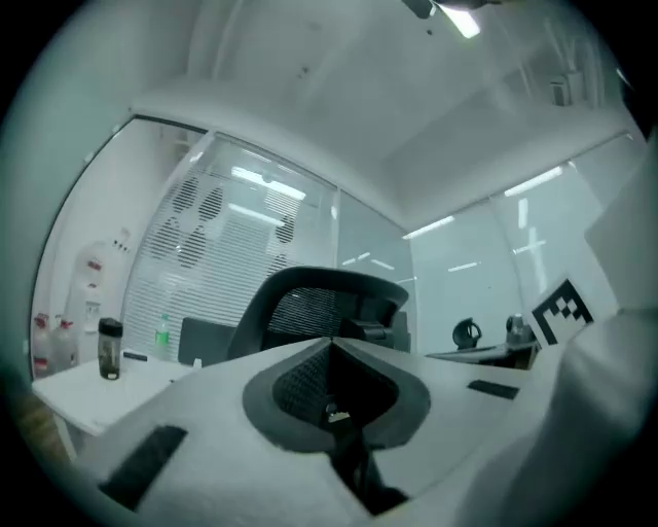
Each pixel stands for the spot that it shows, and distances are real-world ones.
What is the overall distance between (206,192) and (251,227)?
0.404 metres

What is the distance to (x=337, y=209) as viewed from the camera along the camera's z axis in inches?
56.31

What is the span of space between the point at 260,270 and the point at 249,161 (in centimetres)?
89.4

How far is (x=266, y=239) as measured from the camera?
3.282ft

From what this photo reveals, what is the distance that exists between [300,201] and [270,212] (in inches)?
11.35

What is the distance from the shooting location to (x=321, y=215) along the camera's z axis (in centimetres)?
130.9

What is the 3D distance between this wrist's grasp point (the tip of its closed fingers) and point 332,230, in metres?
1.274

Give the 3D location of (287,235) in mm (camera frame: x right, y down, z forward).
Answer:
(-303, -191, 1092)

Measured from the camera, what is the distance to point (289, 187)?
1197 mm

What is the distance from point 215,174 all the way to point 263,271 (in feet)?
2.600

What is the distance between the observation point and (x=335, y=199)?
1451 mm

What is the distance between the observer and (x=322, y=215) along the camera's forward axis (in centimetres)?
131.7

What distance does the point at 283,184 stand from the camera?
116.9 centimetres

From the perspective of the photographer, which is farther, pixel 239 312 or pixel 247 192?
pixel 247 192

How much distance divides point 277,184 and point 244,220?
424 mm

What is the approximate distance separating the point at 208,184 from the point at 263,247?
603 mm

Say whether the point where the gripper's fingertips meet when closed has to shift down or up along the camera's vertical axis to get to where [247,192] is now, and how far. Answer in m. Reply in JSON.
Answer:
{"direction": "up", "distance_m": 0.546}

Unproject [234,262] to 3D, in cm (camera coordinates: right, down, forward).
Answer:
(-57.1, 0.9, 85.6)

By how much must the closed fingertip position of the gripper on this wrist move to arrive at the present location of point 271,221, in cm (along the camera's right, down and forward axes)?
(-41.6, -33.6, 93.9)

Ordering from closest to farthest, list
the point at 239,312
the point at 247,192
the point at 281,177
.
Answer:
1. the point at 239,312
2. the point at 247,192
3. the point at 281,177

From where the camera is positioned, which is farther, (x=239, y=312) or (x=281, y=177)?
(x=281, y=177)

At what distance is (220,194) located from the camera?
34.60 inches

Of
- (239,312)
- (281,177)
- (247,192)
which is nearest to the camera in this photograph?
(239,312)

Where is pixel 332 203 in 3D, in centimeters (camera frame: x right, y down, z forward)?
(3.1, -55.6, 142.5)

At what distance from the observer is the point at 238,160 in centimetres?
98.7

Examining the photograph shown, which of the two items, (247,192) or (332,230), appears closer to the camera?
(247,192)
